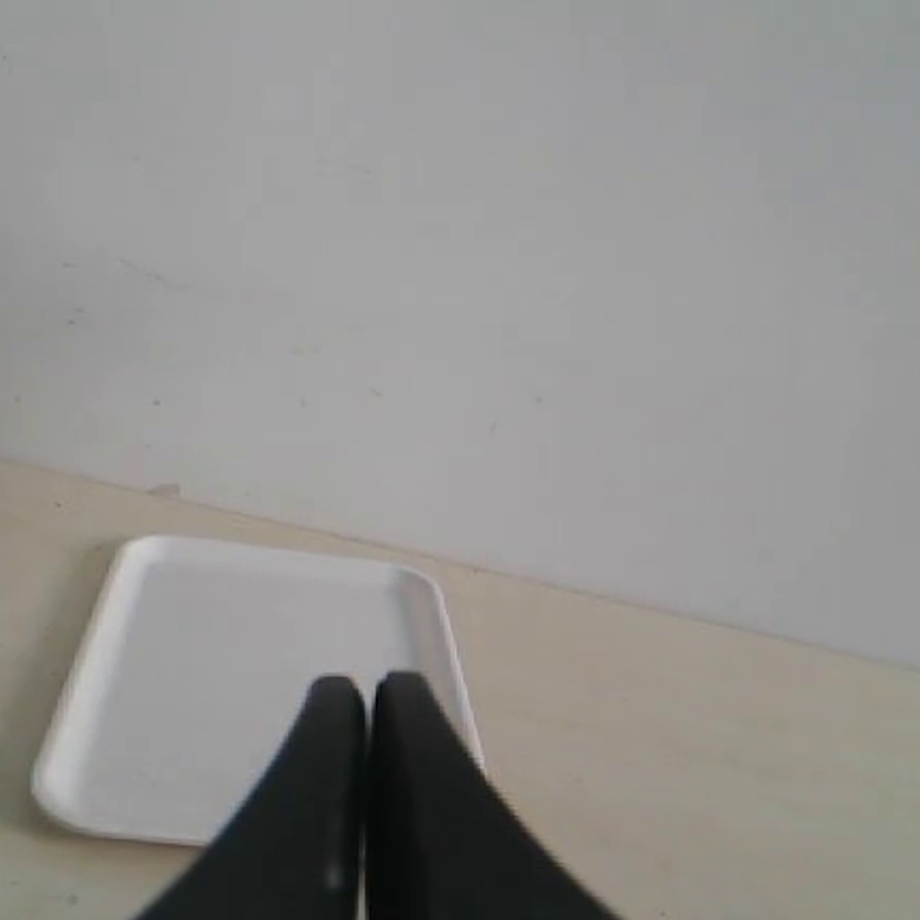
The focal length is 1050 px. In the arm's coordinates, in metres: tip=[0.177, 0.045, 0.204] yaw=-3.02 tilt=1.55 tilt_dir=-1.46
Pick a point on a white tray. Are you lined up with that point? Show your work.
White tray: pixel (203, 649)
Going straight down, the gripper lands: below the picture
Gap right in the picture ≈ -0.050 m
Gap up in the picture ≈ 0.379 m
Picture right, in the arm's axes = (cos(yaw), sin(yaw)) = (cos(-3.02), sin(-3.02)) = (-0.993, -0.121)
Picture up, in the arm's axes = (-sin(yaw), cos(yaw)) = (0.121, -0.993)
Move = gap right × picture right + gap up × picture up = -0.050 × (-0.993, -0.121) + 0.379 × (0.121, -0.993) = (0.096, -0.370) m
Target = tip + move = (0.177, 0.045) + (0.096, -0.370) = (0.273, -0.325) m
Length of the move = √(0.096² + (-0.370)²) = 0.382 m
Lined up (within 0.02 m)? 0.382 ≥ 0.02, so no
